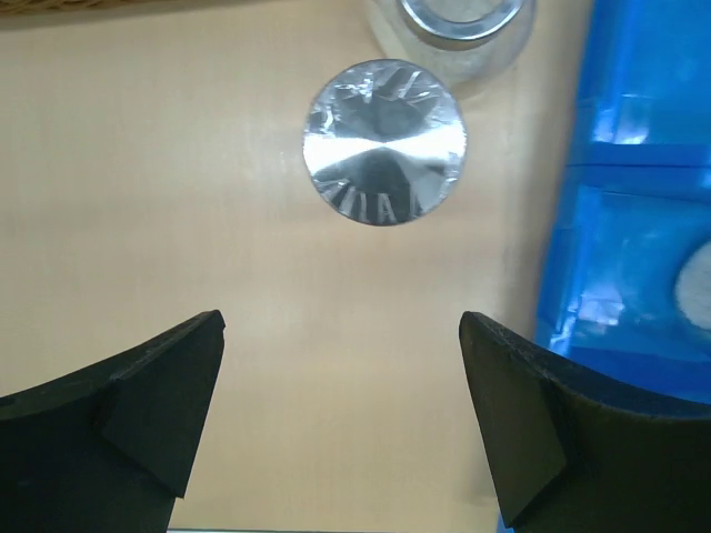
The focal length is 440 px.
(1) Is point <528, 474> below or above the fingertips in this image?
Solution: In the image, point <528, 474> is below the fingertips.
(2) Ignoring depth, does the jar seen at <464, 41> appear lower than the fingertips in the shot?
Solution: No.
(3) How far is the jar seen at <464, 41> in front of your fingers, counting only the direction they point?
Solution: Around 15.0 centimeters to go.
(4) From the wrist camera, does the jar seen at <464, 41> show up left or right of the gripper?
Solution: Right for the jar seen at <464, 41>.
